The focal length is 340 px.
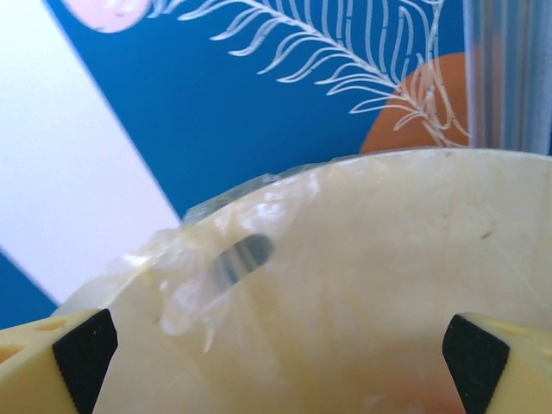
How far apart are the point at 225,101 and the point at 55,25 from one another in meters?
0.104

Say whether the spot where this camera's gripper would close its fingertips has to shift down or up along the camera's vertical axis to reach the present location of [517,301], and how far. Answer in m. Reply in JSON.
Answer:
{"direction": "down", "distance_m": 0.020}

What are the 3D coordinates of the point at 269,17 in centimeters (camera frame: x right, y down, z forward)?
(-0.3, -12.0, 21.3)

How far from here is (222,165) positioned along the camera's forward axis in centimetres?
25.1

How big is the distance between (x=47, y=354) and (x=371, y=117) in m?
0.248

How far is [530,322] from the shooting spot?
190mm

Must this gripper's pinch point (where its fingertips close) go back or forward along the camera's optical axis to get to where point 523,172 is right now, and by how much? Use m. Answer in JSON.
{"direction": "forward", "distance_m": 0.065}

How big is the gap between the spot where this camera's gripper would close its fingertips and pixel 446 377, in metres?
0.186

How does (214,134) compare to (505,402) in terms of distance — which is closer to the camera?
(505,402)

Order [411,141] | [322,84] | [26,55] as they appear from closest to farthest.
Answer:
[26,55]
[322,84]
[411,141]

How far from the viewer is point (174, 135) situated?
233 millimetres

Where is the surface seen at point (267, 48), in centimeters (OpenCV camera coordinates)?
(-0.4, -10.4, 22.1)

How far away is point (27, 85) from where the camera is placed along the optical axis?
7.88 inches

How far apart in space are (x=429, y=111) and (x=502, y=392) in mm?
241

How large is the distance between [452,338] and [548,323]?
14.2cm

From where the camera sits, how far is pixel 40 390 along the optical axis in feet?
0.220

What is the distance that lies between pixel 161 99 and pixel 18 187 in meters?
0.114

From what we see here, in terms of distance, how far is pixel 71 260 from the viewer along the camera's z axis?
26.0 centimetres

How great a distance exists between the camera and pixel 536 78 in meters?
0.237

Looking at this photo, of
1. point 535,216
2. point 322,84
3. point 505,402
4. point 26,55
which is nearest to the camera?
point 505,402

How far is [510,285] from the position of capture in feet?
0.620

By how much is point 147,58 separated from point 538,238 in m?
0.243

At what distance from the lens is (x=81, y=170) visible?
230 millimetres

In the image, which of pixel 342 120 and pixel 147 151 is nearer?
pixel 147 151

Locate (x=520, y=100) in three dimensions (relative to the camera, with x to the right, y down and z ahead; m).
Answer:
(0.184, -0.080, 0.250)

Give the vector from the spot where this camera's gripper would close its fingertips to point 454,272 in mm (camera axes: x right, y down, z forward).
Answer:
(106, 5, 107)

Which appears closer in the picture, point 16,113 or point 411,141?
point 16,113
